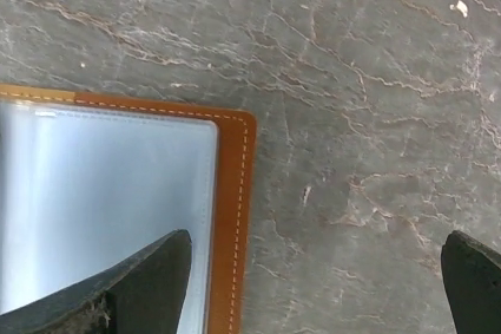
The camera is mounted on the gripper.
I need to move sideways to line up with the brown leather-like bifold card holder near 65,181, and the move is 8 cm to the left.
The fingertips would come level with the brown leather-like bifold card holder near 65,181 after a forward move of 1 cm.
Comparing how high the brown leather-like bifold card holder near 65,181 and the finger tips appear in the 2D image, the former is higher.
